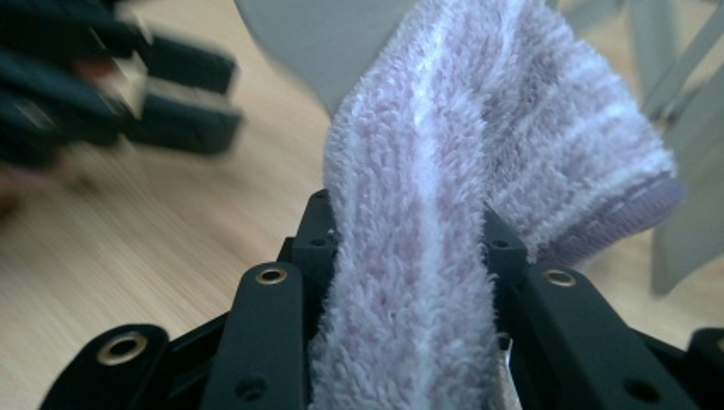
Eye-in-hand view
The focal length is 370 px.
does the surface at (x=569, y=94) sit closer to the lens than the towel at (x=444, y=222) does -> no
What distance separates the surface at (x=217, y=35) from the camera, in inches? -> Roughly 10.6 inches from the viewpoint.
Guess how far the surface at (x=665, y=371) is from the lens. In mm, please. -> About 50 millimeters.
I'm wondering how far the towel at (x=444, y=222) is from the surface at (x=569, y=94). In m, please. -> About 0.054 meters apart.
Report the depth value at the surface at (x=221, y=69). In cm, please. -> Around 18.3 centimeters.
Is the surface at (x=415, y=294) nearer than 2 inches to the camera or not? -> no
